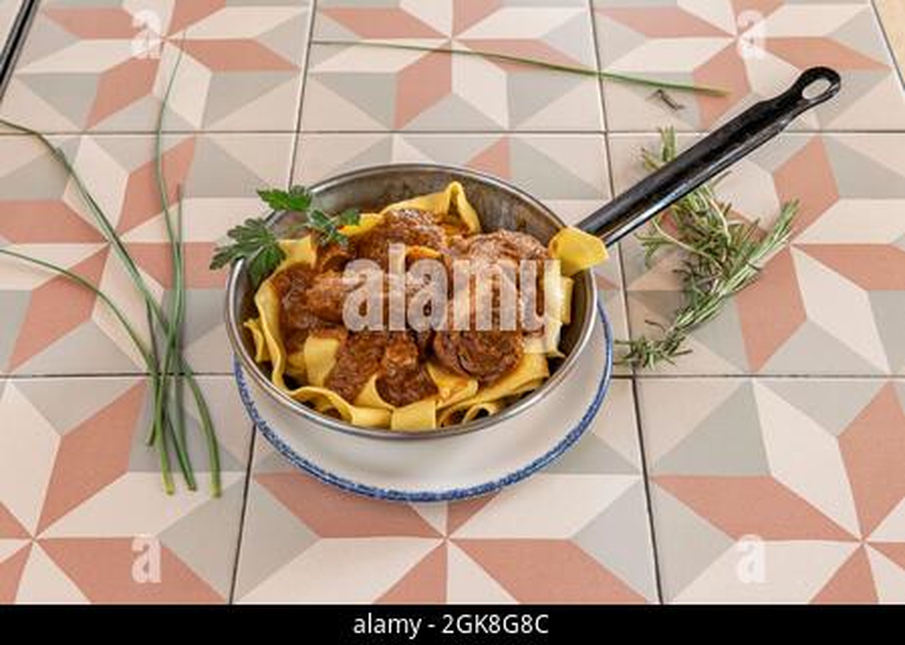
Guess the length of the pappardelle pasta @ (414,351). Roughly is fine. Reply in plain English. Looks like 19 cm.
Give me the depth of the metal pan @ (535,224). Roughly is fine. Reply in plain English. 84 cm, roughly.
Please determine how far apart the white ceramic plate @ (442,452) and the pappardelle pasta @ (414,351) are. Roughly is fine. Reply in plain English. They're about 5 cm apart.
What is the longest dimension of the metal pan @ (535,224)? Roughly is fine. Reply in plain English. That's around 36 cm.
